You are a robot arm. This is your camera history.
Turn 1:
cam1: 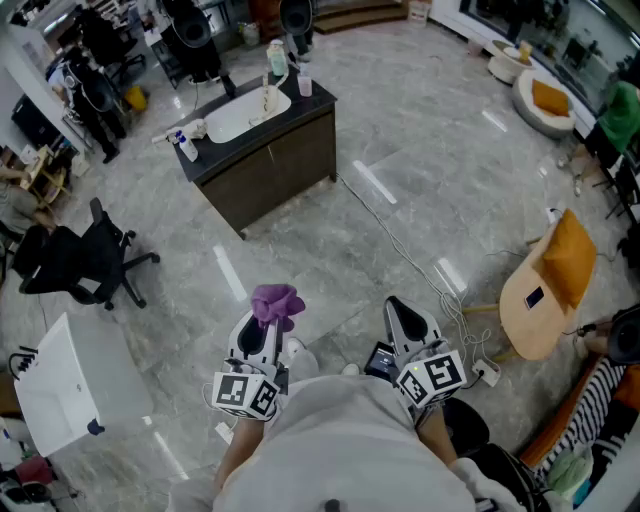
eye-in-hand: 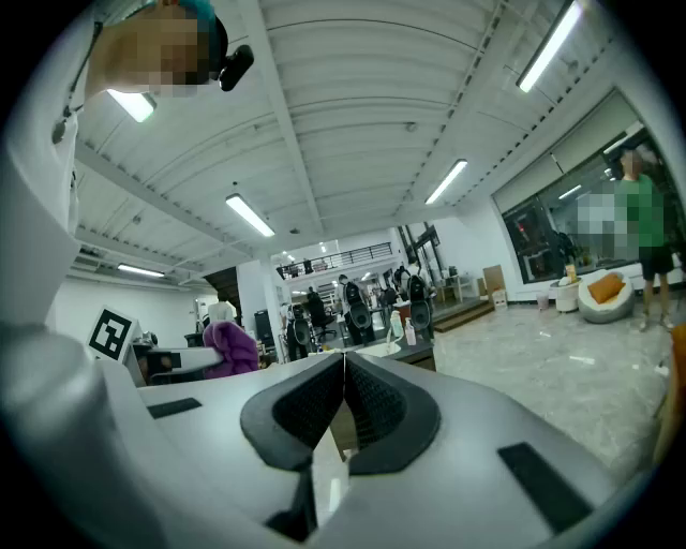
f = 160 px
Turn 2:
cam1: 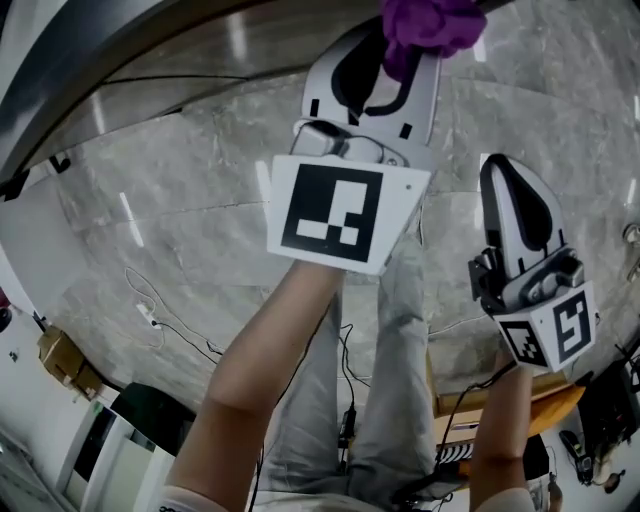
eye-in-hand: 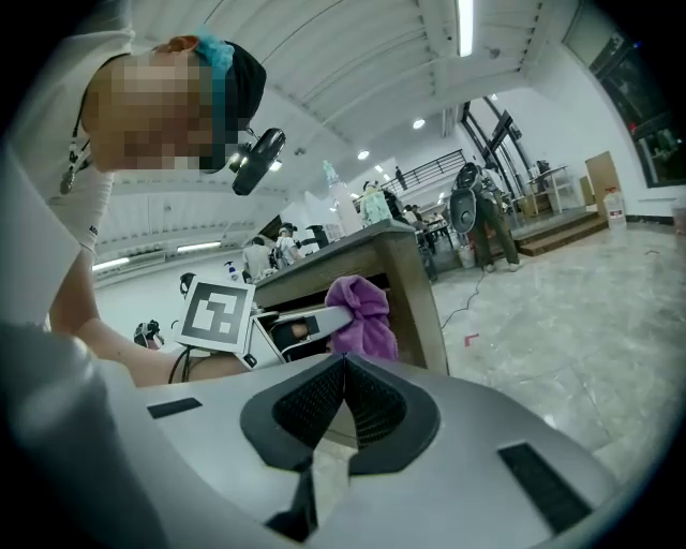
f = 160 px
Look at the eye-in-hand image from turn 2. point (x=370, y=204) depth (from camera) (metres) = 0.56
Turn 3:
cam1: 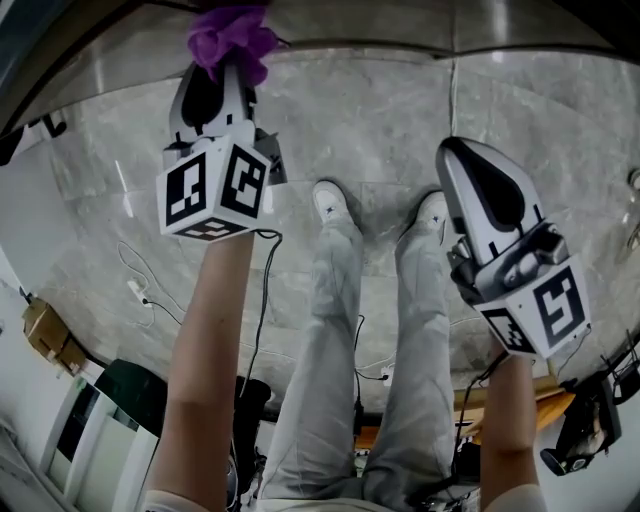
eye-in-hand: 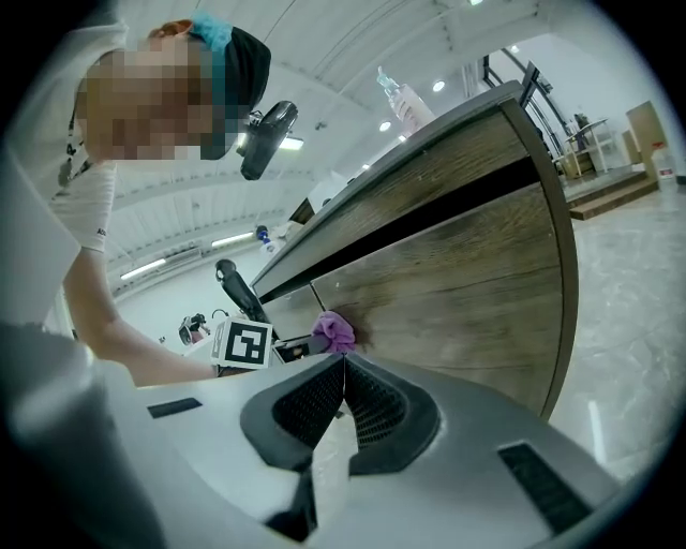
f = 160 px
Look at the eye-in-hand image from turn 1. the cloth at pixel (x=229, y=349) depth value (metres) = 0.18
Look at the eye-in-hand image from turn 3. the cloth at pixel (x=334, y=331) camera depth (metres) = 0.29
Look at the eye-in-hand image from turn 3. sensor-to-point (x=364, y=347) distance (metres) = 0.30
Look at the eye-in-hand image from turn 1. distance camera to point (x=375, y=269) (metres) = 4.47
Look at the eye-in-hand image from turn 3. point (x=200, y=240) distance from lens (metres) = 3.31
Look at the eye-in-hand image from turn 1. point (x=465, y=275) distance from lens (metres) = 4.01
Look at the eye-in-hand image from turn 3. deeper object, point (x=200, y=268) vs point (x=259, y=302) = point (x=200, y=268)
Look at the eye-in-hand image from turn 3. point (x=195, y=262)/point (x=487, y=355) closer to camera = point (x=487, y=355)
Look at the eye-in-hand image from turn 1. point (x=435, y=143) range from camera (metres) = 1.72
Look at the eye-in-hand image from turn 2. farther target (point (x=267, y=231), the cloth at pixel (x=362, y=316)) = point (x=267, y=231)
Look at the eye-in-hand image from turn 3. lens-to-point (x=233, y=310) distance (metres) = 3.95
